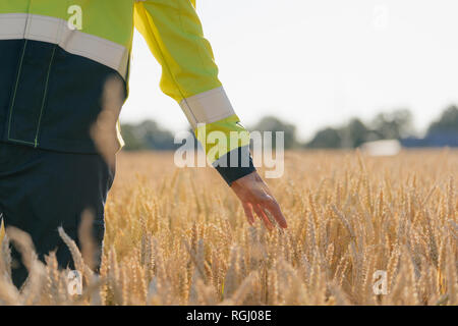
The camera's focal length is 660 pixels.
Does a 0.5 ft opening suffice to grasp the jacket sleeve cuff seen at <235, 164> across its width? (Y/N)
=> Y
